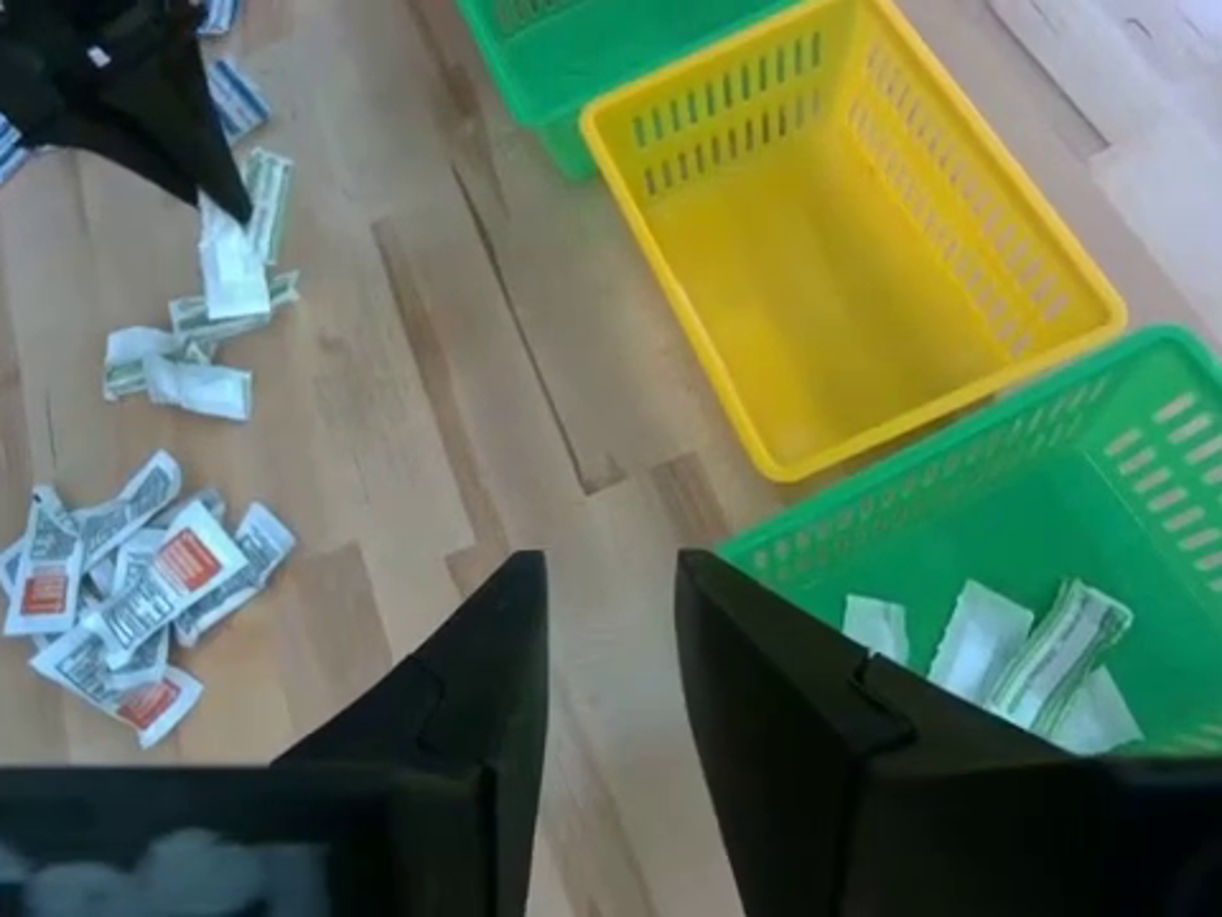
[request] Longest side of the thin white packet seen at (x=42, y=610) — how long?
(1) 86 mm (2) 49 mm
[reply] (2)
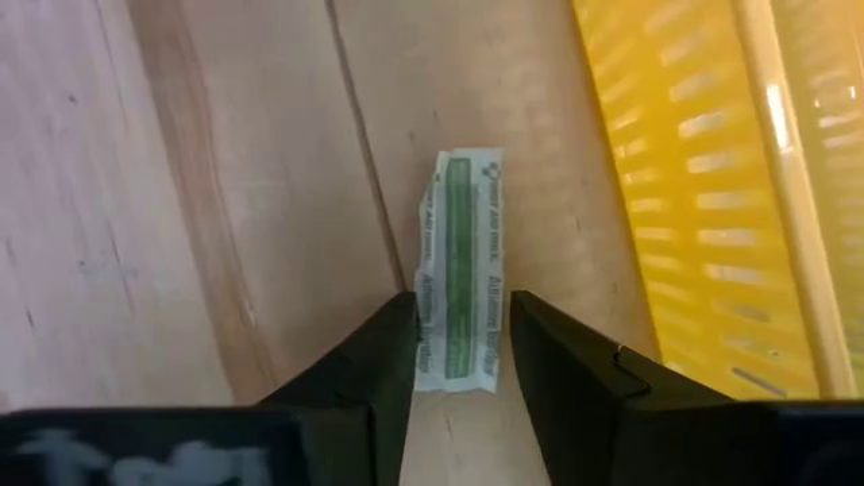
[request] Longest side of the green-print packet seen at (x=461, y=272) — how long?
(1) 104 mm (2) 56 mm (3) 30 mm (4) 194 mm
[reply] (2)
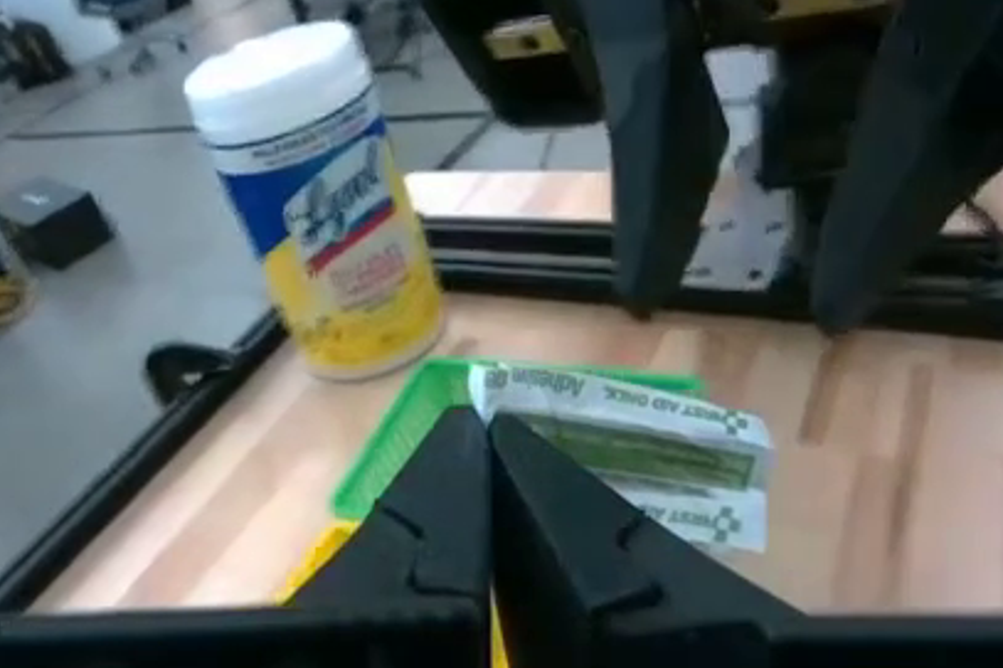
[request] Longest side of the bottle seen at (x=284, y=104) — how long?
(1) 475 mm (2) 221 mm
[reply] (2)
